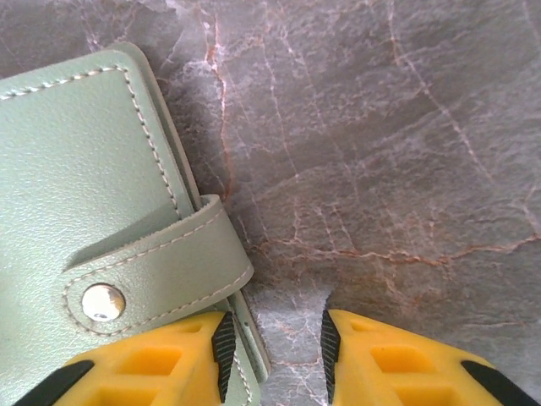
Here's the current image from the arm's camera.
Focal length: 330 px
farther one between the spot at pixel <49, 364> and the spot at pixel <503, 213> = The spot at pixel <49, 364>.
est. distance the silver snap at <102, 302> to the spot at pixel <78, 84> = 55 millimetres.
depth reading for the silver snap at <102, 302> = 86 millimetres.
